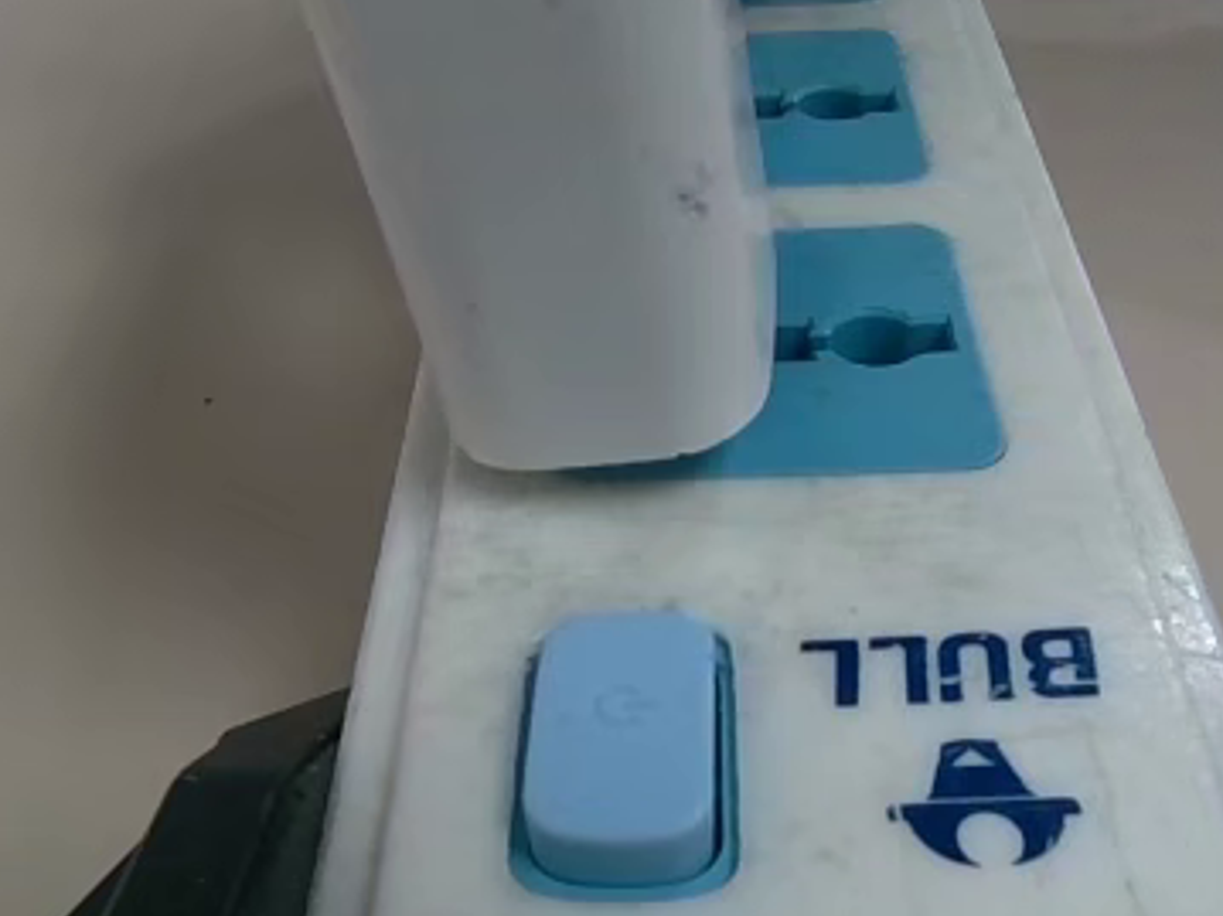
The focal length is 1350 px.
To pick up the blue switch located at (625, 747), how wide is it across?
0.012 meters.
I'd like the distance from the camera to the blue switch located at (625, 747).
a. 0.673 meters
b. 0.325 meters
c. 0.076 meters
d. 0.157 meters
c. 0.076 meters
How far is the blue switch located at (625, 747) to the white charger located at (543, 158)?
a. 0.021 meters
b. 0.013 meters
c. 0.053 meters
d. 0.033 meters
d. 0.033 meters
